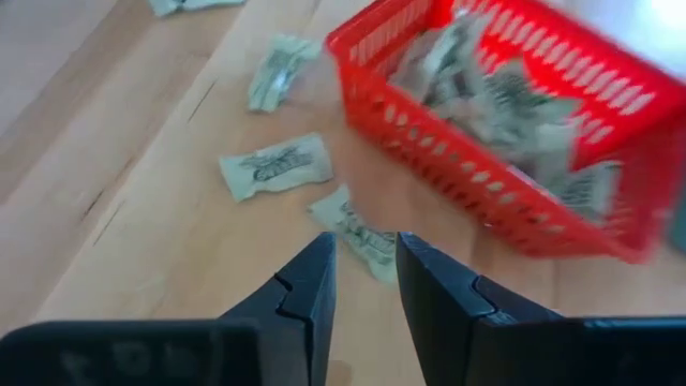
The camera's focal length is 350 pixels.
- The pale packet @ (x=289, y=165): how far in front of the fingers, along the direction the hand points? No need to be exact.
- 7 cm
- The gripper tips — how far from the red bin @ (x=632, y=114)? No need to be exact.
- 17 cm
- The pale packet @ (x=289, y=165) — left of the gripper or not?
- yes
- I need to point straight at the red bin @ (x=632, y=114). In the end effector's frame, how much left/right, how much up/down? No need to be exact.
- right: 14 cm and up: 3 cm
